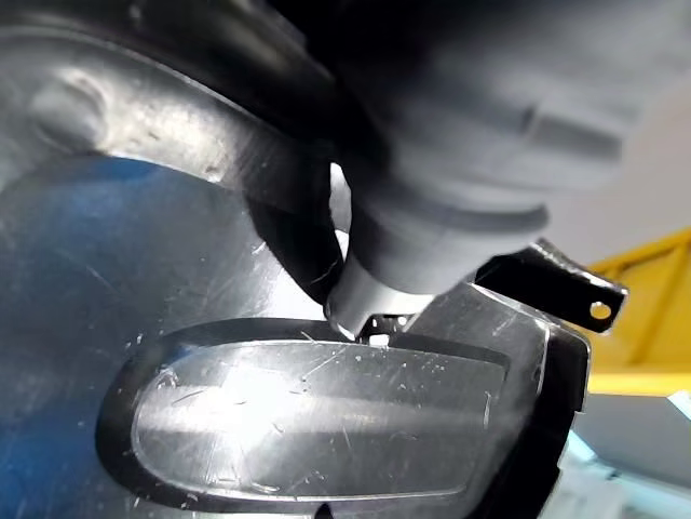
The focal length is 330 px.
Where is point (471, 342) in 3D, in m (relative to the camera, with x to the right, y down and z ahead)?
(0.053, 0.034, 0.148)

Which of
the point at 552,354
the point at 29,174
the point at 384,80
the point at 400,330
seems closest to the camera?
the point at 384,80

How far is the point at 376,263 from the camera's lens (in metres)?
0.085

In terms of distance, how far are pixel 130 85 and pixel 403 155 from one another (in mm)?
62

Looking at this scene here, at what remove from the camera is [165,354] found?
3.85 inches

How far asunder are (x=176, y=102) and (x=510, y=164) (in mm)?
77

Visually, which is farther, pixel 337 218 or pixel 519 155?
pixel 337 218

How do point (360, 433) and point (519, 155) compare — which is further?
point (360, 433)

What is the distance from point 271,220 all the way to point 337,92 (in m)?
0.041

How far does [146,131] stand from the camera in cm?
8.1

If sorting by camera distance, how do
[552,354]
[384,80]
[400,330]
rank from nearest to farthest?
[384,80]
[400,330]
[552,354]

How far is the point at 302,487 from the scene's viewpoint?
13.1 centimetres

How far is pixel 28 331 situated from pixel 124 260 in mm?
31

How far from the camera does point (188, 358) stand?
0.100m

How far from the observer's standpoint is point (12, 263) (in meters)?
0.080

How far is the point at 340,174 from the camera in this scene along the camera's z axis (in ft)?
0.310

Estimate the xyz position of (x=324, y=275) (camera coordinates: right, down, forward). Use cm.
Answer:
(-1.0, 0.2, 10.8)

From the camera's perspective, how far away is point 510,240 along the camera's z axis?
7.2 cm

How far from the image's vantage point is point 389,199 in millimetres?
71

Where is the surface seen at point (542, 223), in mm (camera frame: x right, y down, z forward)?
(40, -10, 71)

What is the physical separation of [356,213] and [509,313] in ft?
0.349

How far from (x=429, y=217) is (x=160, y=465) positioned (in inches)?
4.42

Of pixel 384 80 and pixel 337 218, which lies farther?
pixel 337 218
